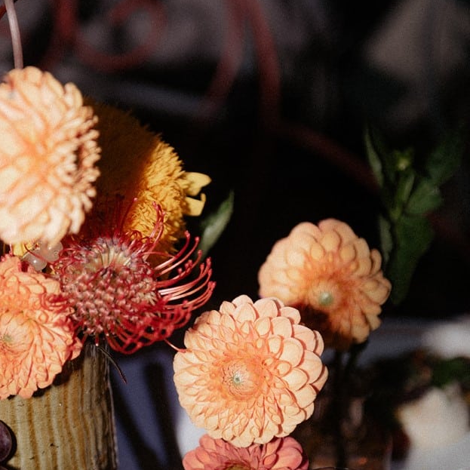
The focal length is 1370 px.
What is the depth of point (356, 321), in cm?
92.1
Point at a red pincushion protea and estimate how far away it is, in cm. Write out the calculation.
Pixel: (133, 287)
Endpoints: (60, 282), (212, 289)
Apparent span = √((212 − 60)² + (289 − 282)²) = 152 px
Actual span ≈ 8.8 cm
Distance = focal length × actual span / apparent span = 1370 × 8.8 / 152 = 79.3 cm
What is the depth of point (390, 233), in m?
0.977
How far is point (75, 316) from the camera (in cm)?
78.2
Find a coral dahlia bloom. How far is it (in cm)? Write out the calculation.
Pixel: (30, 157)
Endpoints: (29, 66), (34, 241)
Apparent span = √((34 − 29)² + (241 − 66)²) = 175 px
Actual span ≈ 8.8 cm
Distance = focal length × actual span / apparent span = 1370 × 8.8 / 175 = 68.9 cm
